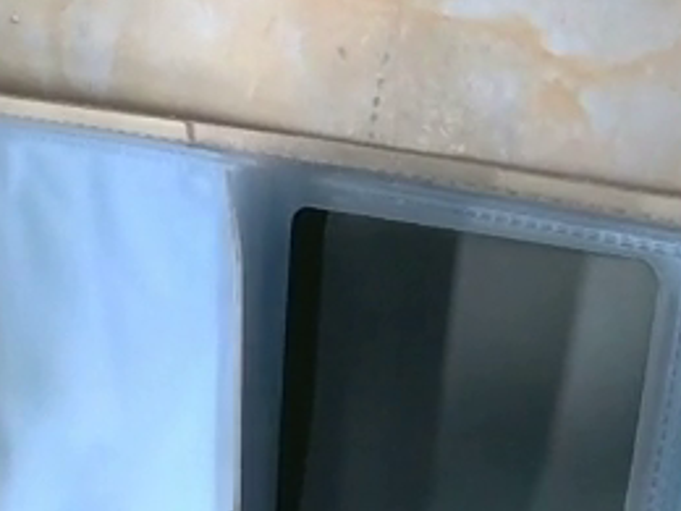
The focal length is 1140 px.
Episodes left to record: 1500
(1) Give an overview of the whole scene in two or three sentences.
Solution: A beige and cream surface with a marbled pattern runs along the top of the view. Below it is an item with a stitched-looking edge and a bluish, see-through covering. Its left part is pale blue, and its right part holds a dark grey panel with rounded corners and vertical bands of lighter grey.
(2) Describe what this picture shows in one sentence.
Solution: A blurry close-up shows what looks like a clear plastic sleeve or wallet, with a dark striped panel on the right and a pale blue area on the left, lying on a beige marbled surface.
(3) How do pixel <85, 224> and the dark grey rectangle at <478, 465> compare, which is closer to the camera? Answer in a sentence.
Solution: That would be the dark grey rectangle at <478, 465>.
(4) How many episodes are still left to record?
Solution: 1500 episodes
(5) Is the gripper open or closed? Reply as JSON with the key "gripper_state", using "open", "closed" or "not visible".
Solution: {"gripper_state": "not visible"}
